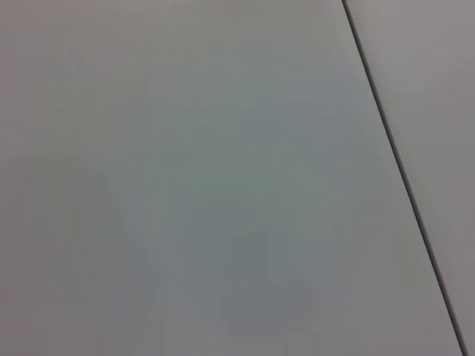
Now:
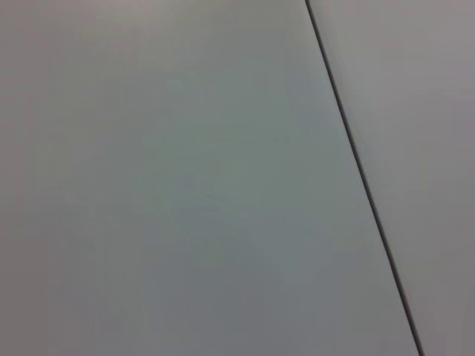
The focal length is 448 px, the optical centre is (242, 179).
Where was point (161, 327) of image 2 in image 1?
[181, 268]
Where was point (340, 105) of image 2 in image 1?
[359, 45]
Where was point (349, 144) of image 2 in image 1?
[370, 85]
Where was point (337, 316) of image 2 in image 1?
[357, 256]
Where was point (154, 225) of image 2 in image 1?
[170, 168]
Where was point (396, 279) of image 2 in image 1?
[417, 219]
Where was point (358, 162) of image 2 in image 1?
[378, 103]
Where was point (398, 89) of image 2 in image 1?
[421, 27]
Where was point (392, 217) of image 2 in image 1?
[413, 158]
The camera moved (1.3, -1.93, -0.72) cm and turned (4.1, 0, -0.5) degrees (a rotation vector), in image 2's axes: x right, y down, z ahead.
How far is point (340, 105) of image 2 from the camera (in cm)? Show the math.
In image 1: (359, 45)
Lens distortion: small
With the camera's turn undone = (359, 45) rotated by (-4.1, 0, 0.5) degrees = (358, 80)
Shift in y = 80 - 105 = -25 px
Pixels from centre = 80 - 179 = -99 px
Depth = (focal length * move down - pixels from centre * move ahead) / shift = (448 * (-1.93) - (-99) * (-0.72)) / (-25) = (-864.64 - 71.28) / (-25) = -935.92 / (-25) = 37.4 cm
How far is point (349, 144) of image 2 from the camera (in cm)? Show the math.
In image 1: (370, 85)
Lens distortion: small
With the camera's turn undone = (370, 85) rotated by (-4.1, 0, 0.5) degrees = (369, 119)
Shift in y = 119 - 144 = -25 px
Pixels from centre = 119 - 179 = -60 px
Depth = (focal length * move down - pixels from centre * move ahead) / shift = (448 * (-1.93) - (-60) * (-0.72)) / (-25) = (-864.64 - 43.2) / (-25) = -907.84 / (-25) = 36.3 cm
